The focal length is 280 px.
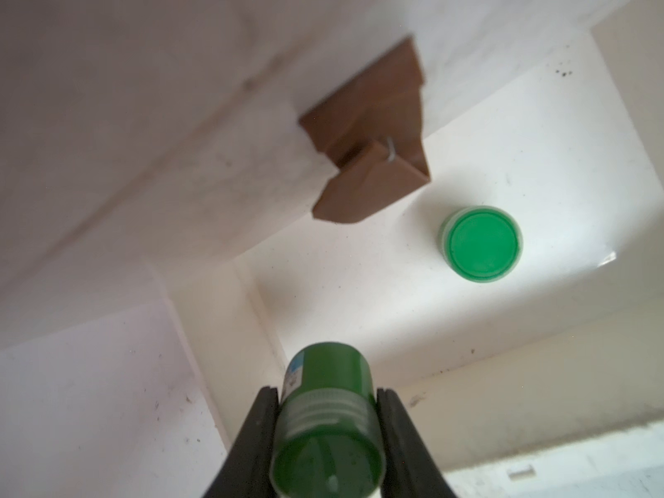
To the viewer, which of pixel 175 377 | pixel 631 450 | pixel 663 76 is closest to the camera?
pixel 631 450

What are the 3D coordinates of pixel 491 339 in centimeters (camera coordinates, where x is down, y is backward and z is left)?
(5.1, -16.6, -9.6)

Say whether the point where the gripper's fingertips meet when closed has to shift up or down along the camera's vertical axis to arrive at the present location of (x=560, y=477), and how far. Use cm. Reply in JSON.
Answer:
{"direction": "down", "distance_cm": 3.2}

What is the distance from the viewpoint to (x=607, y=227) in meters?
0.143

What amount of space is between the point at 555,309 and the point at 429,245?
76 mm

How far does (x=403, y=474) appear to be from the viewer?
2.47 inches

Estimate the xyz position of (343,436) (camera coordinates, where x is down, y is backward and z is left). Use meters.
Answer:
(0.042, -0.068, -0.003)

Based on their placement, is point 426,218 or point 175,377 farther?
point 175,377

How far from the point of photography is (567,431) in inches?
4.29

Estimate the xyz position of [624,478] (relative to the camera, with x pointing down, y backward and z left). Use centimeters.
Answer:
(12.4, -15.7, -16.9)

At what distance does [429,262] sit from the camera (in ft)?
0.557

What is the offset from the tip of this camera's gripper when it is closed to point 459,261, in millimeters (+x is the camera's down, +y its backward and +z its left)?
(-43, -46, -63)

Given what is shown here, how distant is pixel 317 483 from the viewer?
70 millimetres

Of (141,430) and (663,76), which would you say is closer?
(663,76)

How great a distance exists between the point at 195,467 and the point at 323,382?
0.244 metres

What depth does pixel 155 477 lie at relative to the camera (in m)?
0.256

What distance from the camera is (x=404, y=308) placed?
0.178 metres

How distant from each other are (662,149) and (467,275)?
112 mm

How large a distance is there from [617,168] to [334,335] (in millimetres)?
181

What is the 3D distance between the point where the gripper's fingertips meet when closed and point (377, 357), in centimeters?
9.7

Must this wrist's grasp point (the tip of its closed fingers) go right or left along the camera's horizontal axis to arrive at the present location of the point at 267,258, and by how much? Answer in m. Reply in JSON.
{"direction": "left", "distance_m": 0.048}

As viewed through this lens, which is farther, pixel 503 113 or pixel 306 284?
pixel 306 284

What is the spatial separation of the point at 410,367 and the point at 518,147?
138 mm

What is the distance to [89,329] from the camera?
258 mm

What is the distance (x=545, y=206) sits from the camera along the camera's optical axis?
14.9 centimetres

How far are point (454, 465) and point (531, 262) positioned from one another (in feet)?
0.349

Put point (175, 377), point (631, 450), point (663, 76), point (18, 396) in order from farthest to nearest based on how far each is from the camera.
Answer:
point (18, 396), point (175, 377), point (663, 76), point (631, 450)
